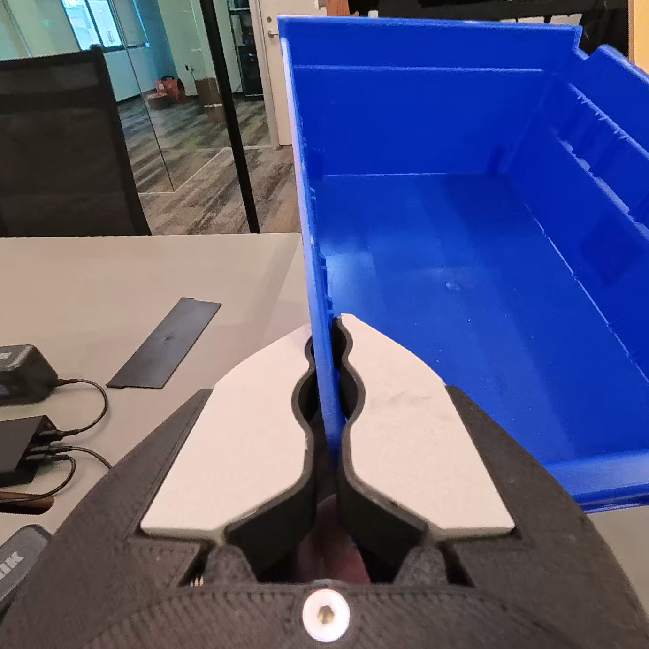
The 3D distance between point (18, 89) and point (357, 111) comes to 105cm.
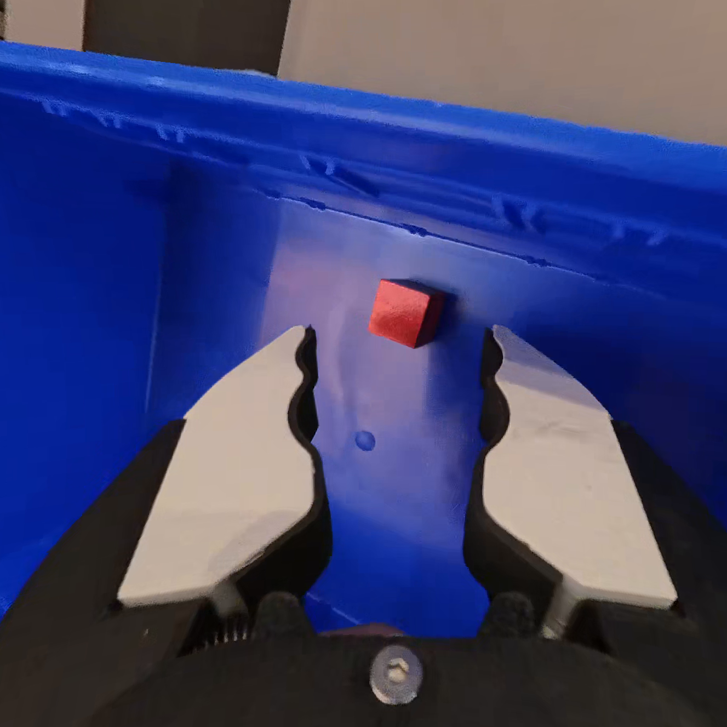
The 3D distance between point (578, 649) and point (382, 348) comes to 14cm.
